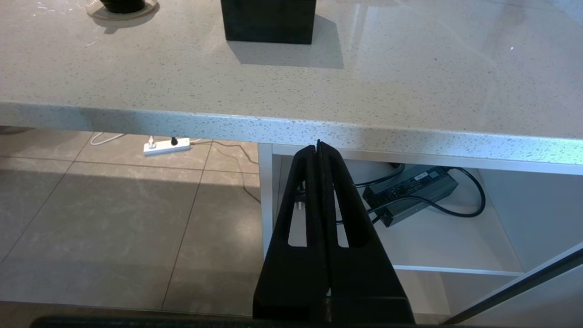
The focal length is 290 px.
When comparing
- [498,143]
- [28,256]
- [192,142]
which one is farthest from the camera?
[192,142]

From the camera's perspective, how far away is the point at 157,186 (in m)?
1.356

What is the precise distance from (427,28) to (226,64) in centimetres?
32.0

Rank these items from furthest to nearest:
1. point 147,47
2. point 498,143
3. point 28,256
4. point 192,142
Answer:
point 192,142
point 28,256
point 147,47
point 498,143

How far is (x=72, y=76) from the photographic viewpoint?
356mm

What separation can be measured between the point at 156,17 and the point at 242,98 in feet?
0.813

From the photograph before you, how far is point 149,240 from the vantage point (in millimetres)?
1208

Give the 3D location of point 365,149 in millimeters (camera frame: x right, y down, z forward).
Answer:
(89, -20, 356)

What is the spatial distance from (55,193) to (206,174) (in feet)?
2.219

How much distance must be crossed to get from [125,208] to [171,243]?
11.27 inches

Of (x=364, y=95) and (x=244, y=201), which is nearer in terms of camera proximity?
(x=364, y=95)

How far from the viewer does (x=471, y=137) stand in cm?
33.2

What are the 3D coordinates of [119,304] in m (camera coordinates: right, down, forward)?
(-0.633, 0.509, 1.061)

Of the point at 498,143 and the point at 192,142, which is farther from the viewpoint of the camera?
the point at 192,142

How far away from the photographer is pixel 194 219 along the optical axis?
49.91 inches

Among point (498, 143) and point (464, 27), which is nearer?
point (498, 143)

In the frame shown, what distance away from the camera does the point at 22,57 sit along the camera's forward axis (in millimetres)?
377

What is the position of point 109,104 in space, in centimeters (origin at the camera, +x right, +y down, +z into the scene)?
(-20.7, -6.9, 32.9)

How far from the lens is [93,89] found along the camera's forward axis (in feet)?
1.126

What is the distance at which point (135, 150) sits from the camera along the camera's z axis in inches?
58.62

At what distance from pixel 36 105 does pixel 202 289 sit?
37.11 inches

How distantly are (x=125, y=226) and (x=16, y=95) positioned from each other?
1.047 m

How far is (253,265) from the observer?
1.162 meters
